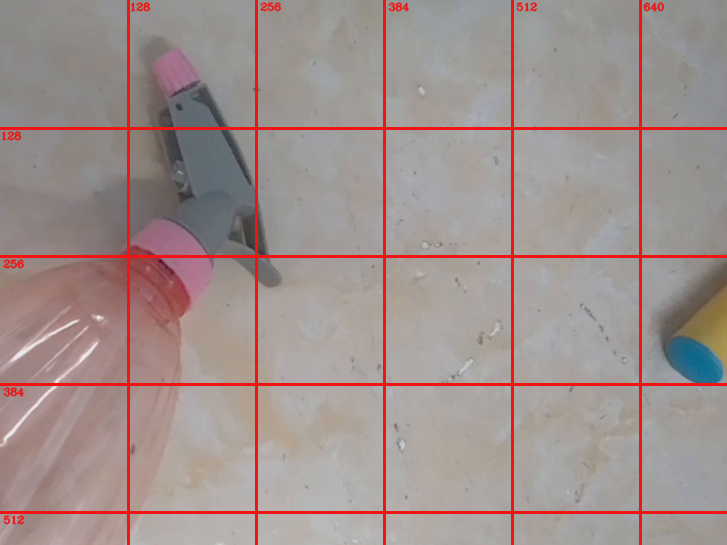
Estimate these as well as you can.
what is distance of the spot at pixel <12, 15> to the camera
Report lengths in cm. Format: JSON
{"answer_cm": 22.2}
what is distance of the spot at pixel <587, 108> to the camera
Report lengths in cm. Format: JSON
{"answer_cm": 33.6}
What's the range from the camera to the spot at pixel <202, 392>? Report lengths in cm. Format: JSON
{"answer_cm": 25.3}
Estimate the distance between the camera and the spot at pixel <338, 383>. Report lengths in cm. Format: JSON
{"answer_cm": 27.8}
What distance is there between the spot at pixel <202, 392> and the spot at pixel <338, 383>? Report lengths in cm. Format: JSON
{"answer_cm": 5.6}
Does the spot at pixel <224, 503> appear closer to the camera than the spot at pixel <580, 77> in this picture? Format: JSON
{"answer": true}
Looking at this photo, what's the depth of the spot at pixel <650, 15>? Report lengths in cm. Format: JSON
{"answer_cm": 35.6}
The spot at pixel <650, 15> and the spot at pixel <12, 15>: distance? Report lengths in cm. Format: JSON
{"answer_cm": 29.9}
